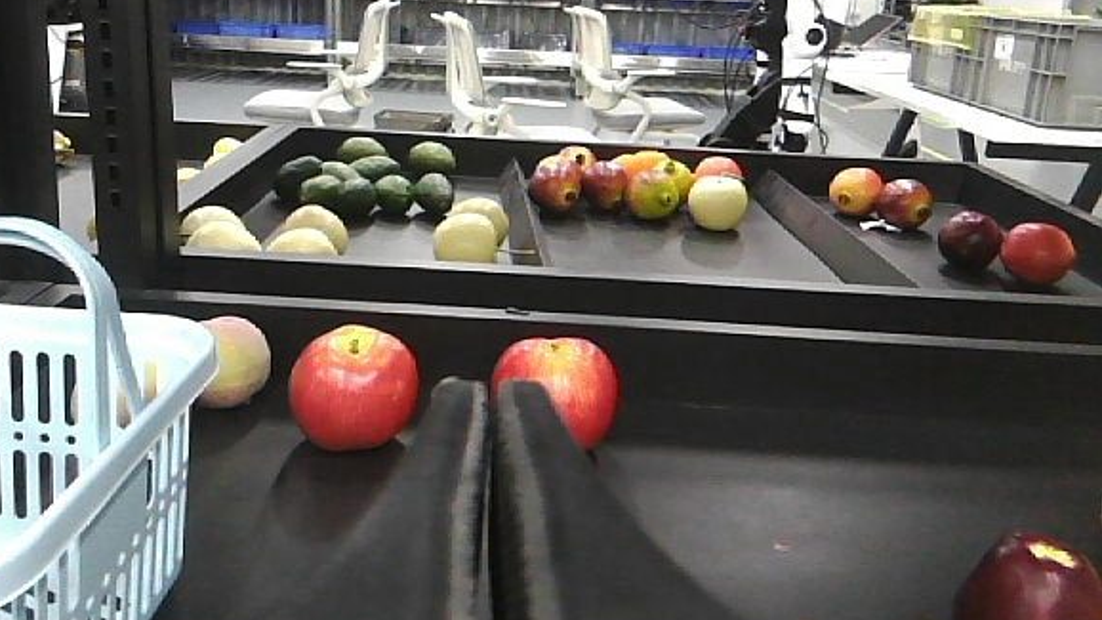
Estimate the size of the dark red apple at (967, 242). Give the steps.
Physical span ≈ 7.2 cm
Edge pixels: (956, 266), (982, 215)
Apparent span = √((982 − 956)² + (266 − 215)²) = 57 px
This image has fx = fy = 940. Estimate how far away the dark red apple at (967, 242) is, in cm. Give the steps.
Distance = focal length × physical span ÷ apparent span = 940 × 7.2 ÷ 57 = 118.7 cm
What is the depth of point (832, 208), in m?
1.494
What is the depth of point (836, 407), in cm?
82.4
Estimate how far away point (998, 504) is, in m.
0.692
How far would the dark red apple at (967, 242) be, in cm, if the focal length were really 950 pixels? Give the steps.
Distance = focal length × physical span ÷ apparent span = 950 × 7.2 ÷ 57 = 120.0 cm
